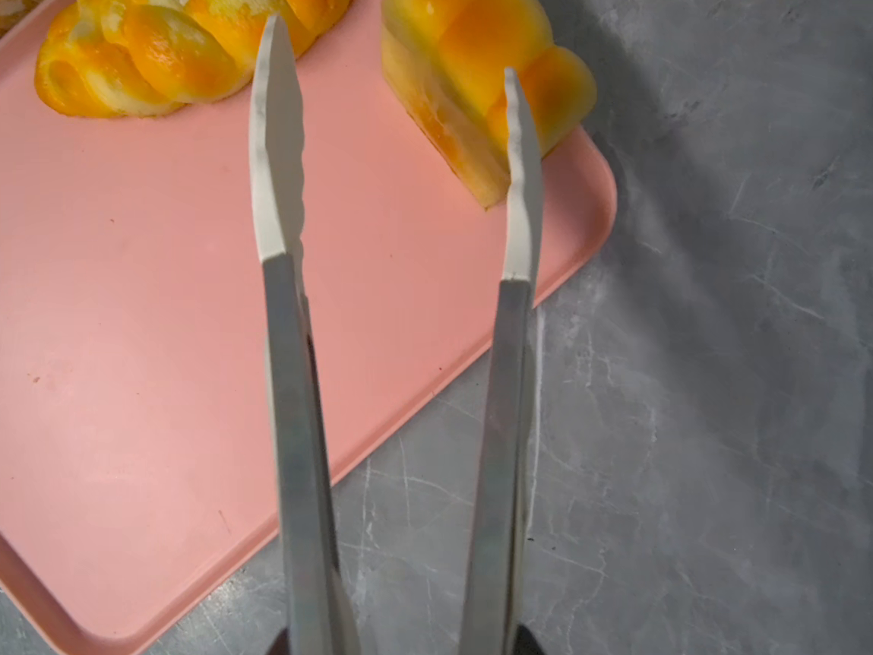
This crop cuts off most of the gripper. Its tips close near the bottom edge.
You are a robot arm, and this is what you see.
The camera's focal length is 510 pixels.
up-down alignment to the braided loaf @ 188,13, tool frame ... 11.6 cm up
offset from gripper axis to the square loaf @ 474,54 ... 3.2 cm right and 9.8 cm up
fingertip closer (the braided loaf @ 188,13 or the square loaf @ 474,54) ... square loaf
